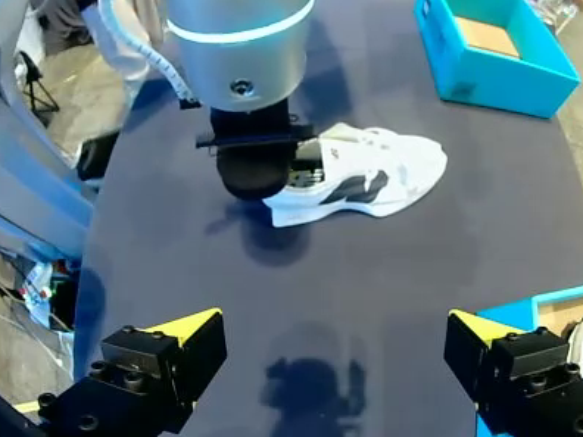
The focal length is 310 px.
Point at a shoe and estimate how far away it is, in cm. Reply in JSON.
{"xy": [377, 171], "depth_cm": 40.5}
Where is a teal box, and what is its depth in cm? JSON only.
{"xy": [538, 83], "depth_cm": 49.5}
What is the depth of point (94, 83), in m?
1.568
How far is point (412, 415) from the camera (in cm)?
34.7
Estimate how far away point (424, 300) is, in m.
0.417
